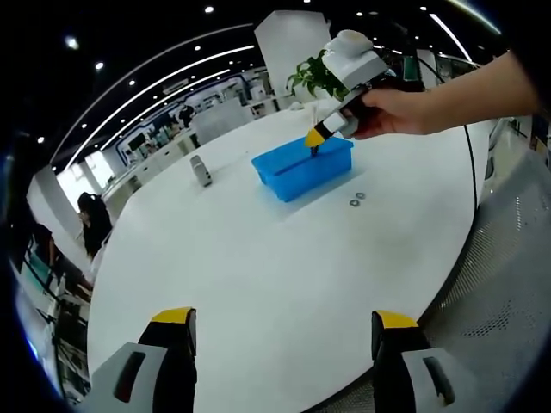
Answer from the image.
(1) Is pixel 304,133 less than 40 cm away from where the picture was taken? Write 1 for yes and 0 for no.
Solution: 0
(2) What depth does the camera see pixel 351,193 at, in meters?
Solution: 0.279
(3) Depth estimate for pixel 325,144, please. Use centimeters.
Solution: 37.9
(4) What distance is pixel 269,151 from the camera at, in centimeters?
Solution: 35.5
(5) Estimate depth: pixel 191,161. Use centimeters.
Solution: 46.0
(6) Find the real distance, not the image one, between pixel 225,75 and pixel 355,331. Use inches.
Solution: 227.2
